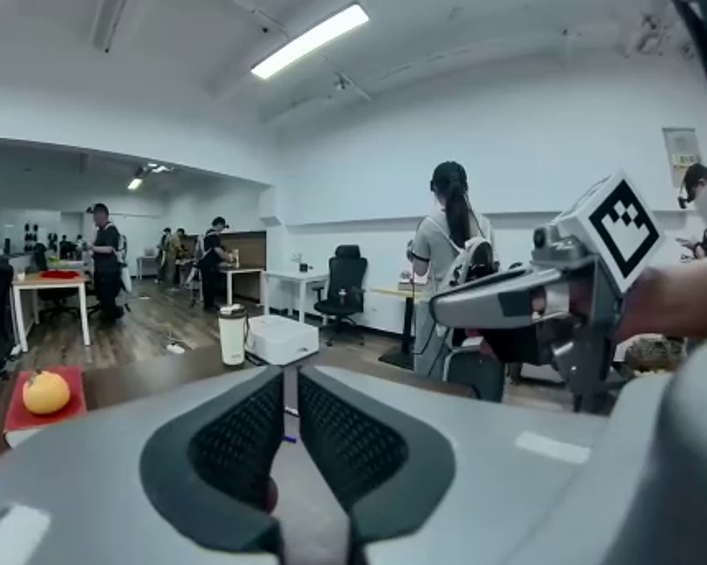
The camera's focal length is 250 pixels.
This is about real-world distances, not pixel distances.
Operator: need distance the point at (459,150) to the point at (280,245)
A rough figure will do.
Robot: about 284 centimetres
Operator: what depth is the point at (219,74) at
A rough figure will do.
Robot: about 216 centimetres
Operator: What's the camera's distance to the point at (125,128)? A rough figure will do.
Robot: about 160 centimetres
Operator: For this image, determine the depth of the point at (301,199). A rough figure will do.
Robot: about 350 centimetres
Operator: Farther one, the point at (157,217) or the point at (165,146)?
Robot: the point at (157,217)
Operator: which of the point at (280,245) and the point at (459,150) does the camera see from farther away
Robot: the point at (280,245)
